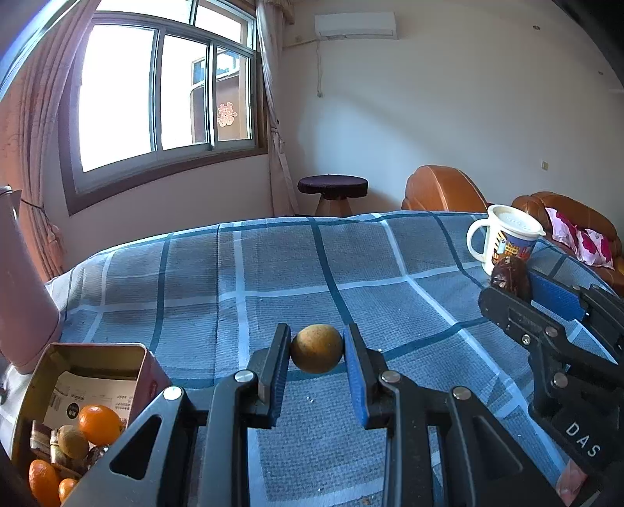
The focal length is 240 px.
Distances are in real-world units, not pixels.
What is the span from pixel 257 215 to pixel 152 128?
131.1 cm

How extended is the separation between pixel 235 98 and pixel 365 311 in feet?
7.603

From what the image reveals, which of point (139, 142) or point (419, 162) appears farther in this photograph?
point (419, 162)

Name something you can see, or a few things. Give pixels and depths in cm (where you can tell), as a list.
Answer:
- dark fruit (511, 276): 9.6 cm
- blue checked cloth (273, 272): 28.5 cm
- kiwi (73, 441)
- dark stool (333, 187): 191.1 cm
- small yellow-brown round fruit (316, 348): 10.7 cm
- open tin box (89, 351)

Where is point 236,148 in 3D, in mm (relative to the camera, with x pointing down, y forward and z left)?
(-1018, 1767, 651)

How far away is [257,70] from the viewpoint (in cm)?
164.9

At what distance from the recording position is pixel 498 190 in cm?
192.8

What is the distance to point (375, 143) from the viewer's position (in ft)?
6.945

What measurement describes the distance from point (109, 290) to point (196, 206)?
133.0 centimetres

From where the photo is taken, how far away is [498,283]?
10.0 cm

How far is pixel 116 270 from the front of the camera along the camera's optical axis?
25.1cm

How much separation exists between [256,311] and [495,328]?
0.884 ft

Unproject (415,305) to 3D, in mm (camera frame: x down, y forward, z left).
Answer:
(41, 253, -114)

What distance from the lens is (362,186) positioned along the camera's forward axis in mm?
1923

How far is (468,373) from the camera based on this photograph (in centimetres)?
16.4

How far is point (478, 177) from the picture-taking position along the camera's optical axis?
194.3 centimetres

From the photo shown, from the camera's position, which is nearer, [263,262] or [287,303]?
[287,303]

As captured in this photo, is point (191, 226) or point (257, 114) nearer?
point (191, 226)
